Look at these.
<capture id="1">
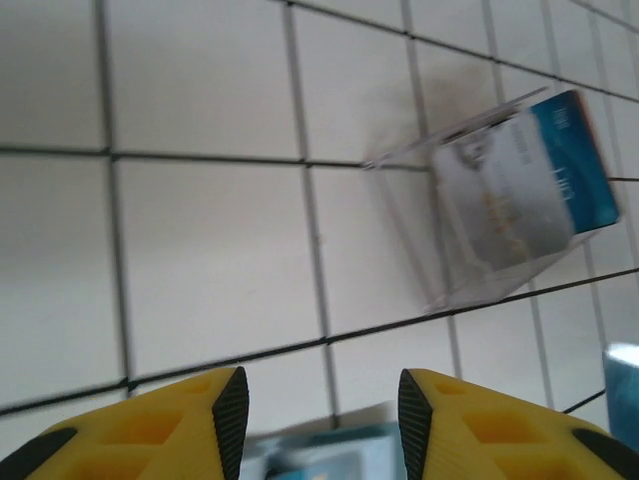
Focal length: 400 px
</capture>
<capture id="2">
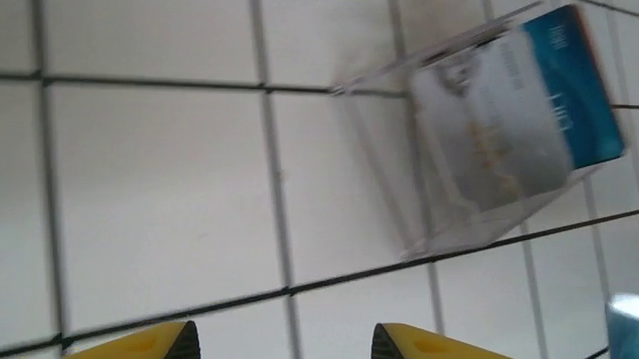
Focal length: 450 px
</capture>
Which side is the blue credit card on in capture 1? right
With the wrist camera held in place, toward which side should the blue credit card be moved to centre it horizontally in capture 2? left
